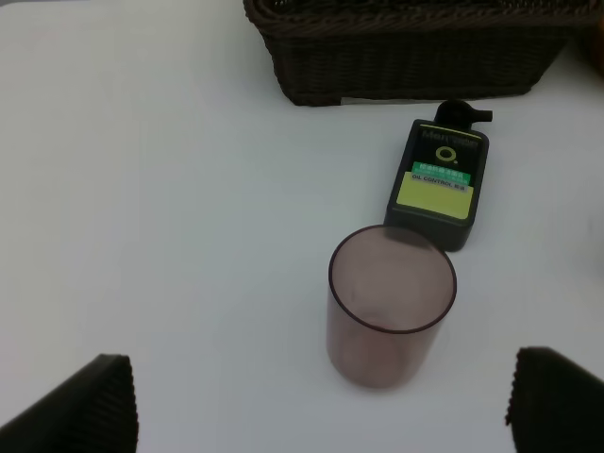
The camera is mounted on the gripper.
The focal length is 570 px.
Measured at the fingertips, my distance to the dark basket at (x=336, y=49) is 395 millimetres.
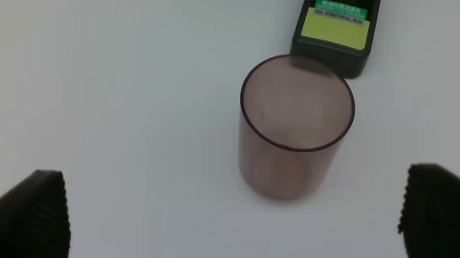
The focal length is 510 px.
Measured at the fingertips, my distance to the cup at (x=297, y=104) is 243 millimetres.
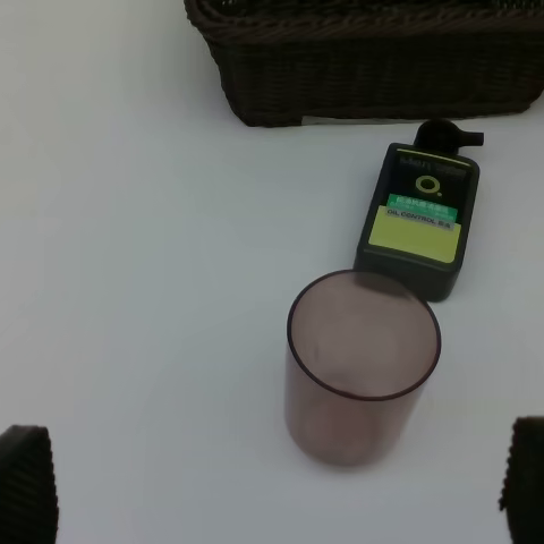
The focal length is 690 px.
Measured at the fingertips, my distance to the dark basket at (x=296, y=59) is 394 millimetres.
